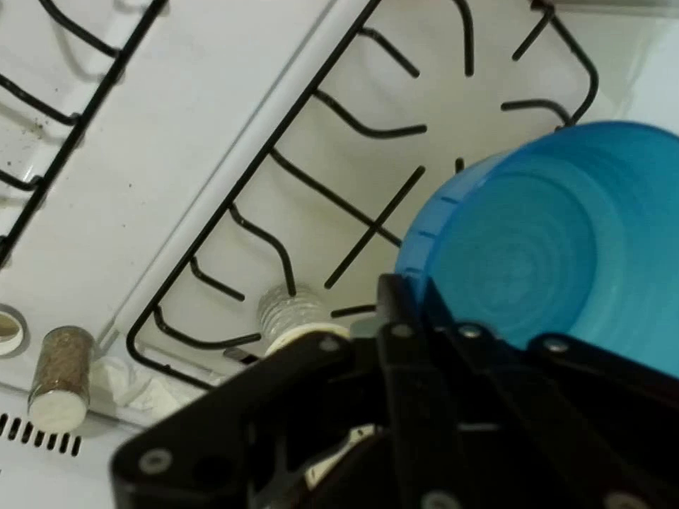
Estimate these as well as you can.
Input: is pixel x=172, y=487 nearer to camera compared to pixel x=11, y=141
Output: Yes.
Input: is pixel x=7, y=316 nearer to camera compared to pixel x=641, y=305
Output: No.
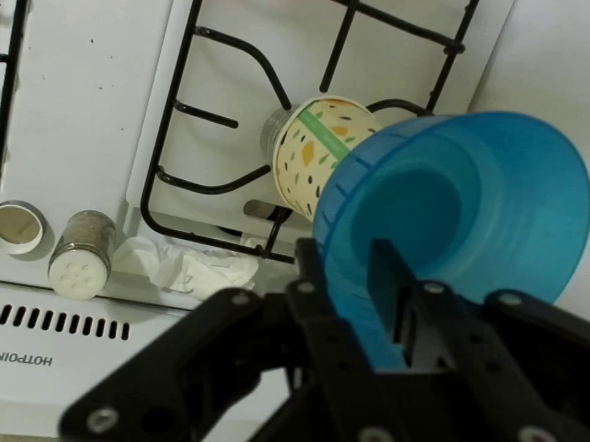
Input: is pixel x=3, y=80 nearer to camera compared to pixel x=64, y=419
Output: No.
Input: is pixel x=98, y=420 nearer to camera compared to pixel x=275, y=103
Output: Yes.
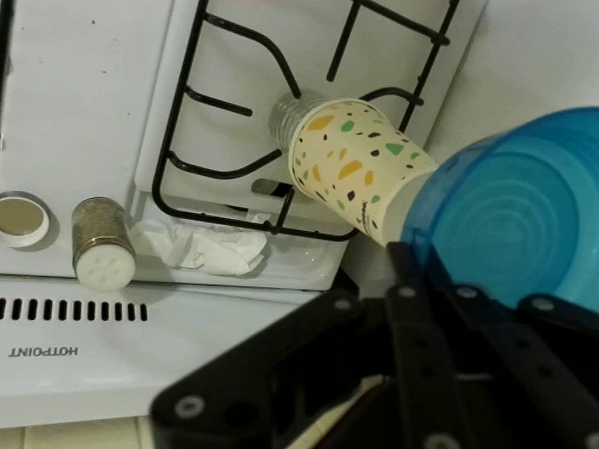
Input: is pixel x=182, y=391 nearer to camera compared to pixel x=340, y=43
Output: Yes.
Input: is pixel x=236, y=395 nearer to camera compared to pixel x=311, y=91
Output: Yes.
